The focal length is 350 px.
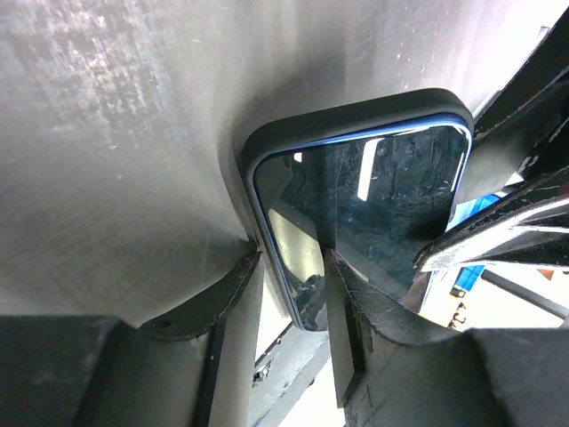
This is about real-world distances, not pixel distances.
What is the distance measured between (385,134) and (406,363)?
75 mm

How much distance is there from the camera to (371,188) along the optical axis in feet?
0.41

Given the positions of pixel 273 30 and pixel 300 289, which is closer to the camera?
pixel 273 30

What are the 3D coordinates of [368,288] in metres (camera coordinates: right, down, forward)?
(0.023, 0.021, 0.099)

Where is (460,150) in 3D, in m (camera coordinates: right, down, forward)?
(0.058, -0.021, 0.117)

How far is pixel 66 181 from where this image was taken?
0.07 meters

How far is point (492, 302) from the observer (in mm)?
3924

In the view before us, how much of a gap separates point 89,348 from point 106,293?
0.07m

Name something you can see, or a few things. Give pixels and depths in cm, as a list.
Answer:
- dark case [356,108]: 11.0 cm

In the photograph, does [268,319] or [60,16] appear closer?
[60,16]

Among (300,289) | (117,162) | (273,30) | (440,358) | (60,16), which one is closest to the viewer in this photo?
(440,358)

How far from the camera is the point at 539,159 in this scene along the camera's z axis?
0.16m

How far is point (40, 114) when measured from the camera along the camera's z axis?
0.07 m

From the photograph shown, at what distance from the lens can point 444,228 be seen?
149 millimetres

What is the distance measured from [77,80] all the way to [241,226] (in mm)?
76

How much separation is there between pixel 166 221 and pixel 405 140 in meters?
0.08

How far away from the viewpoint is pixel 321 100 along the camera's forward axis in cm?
13.8

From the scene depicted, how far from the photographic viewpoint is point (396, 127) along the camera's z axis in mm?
105
